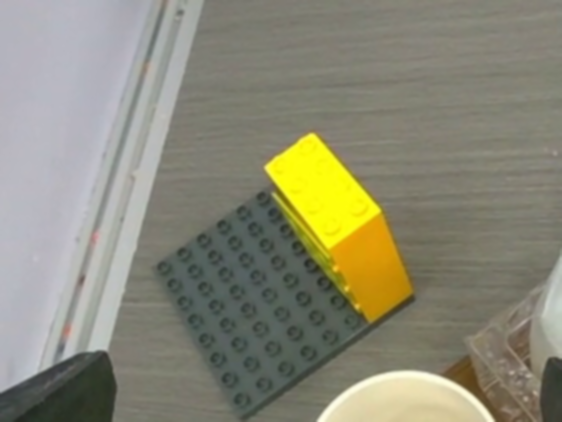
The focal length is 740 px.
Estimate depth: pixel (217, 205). Around 0.522 meters
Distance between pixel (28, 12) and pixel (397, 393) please Around 0.410 meters
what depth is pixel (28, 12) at Around 0.559 meters
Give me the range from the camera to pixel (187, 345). Around 0.473 meters
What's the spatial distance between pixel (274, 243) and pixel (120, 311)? Around 0.116 meters
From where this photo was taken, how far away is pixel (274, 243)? Around 0.479 meters
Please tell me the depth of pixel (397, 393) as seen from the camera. Around 0.295 meters
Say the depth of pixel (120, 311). Around 0.503 meters
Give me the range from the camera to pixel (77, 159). Around 0.611 meters
